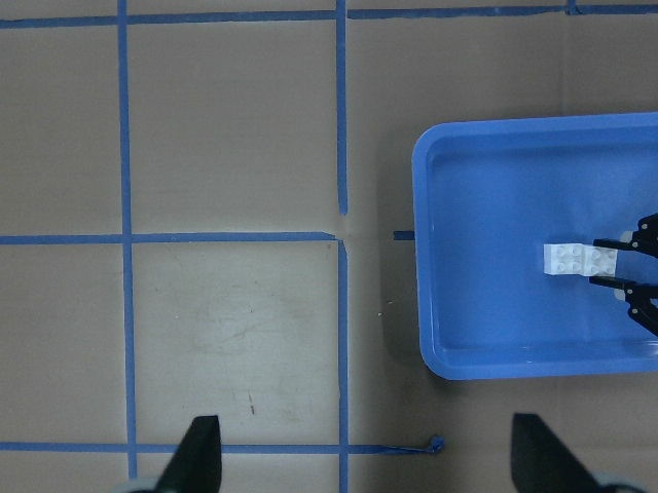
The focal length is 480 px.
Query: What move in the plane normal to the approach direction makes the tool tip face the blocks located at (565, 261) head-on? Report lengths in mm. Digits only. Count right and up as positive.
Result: +231, +5
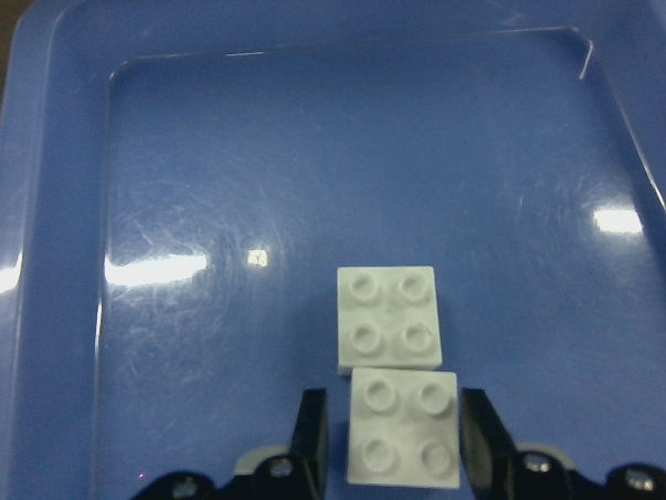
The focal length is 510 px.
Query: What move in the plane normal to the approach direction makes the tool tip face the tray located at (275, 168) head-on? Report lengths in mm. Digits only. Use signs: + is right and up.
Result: -44, +78
